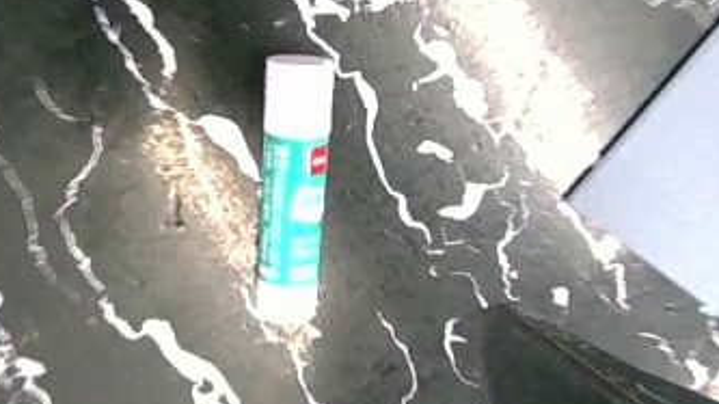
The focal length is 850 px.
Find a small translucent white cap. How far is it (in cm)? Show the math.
Position in the image: (296, 76)
Edges: (297, 137), (301, 55)
Span in pixels = √((301 − 297)² + (137 − 55)²) = 82 px
Physical span ≈ 2.4 cm
Distance = focal length × physical span / span in pixels = 850 × 2.4 / 82 = 24.9 cm
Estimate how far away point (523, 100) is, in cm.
26.0
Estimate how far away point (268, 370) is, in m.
0.29
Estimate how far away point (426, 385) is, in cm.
29.2
